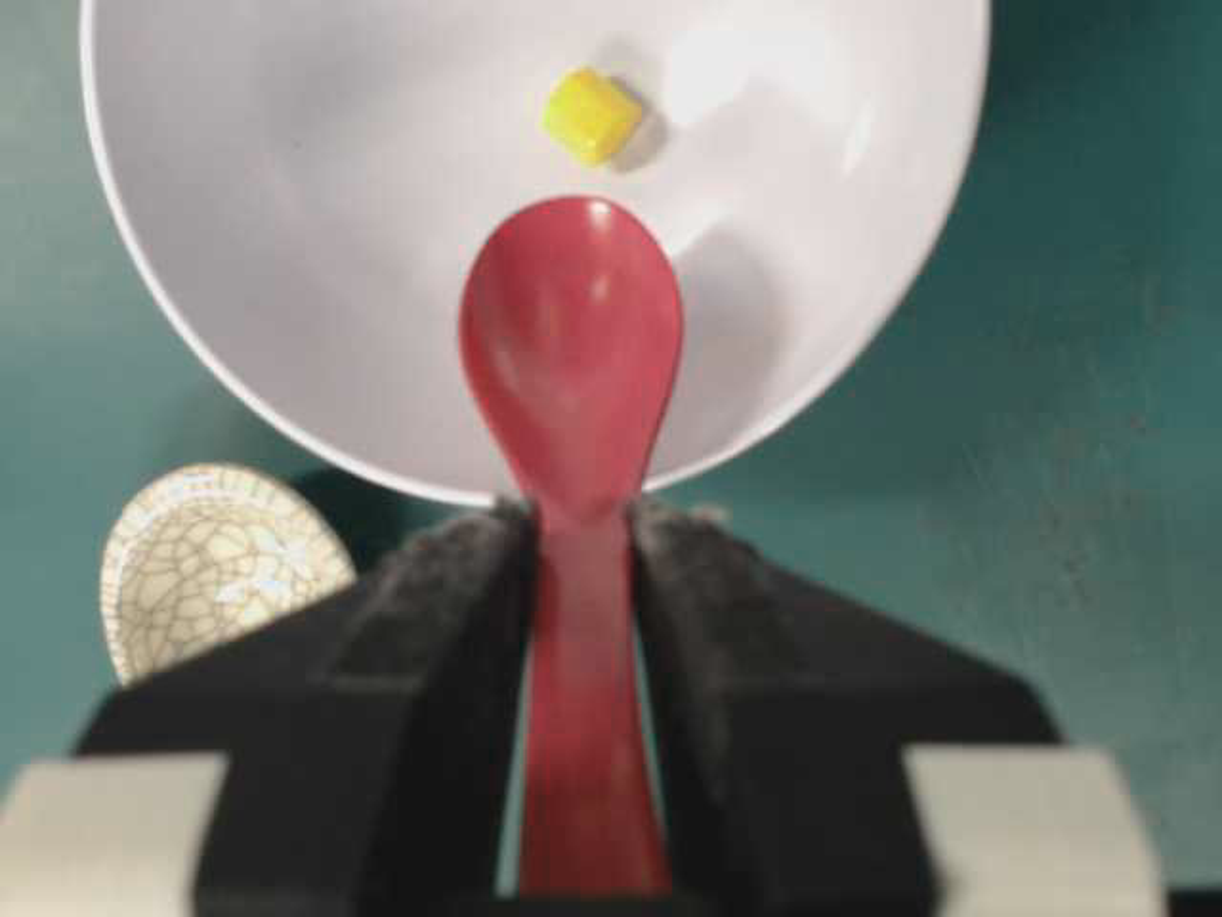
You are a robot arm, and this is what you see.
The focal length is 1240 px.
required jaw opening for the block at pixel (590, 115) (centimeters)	1.7
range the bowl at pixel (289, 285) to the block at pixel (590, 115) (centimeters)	6.7
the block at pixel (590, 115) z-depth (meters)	0.243
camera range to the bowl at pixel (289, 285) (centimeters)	24.1
